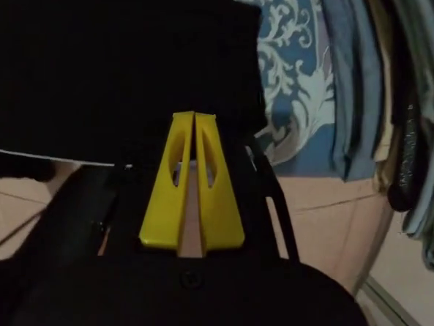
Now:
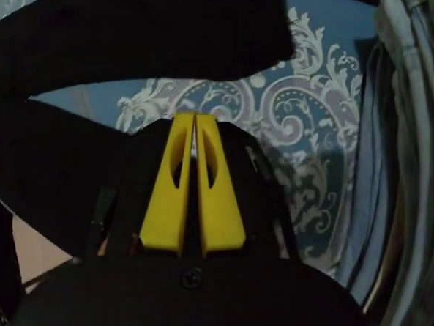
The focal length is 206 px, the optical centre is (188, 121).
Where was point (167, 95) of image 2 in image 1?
out of view
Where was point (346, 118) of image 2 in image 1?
out of view
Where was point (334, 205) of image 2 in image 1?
[309, 22]
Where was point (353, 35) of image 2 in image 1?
out of view
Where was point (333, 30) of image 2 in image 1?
out of view
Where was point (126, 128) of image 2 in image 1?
out of view
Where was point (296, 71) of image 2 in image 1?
out of view
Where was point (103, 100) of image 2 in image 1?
out of view
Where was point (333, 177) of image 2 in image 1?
out of view
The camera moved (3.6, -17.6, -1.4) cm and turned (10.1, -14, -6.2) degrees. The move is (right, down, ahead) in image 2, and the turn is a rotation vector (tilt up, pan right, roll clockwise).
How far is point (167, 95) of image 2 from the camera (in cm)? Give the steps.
Match in image 1: out of view, so can't triangulate
Estimated depth ~ 28.9 cm
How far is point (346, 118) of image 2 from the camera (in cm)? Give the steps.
Match in image 1: out of view, so can't triangulate
Estimated depth ~ 22.2 cm
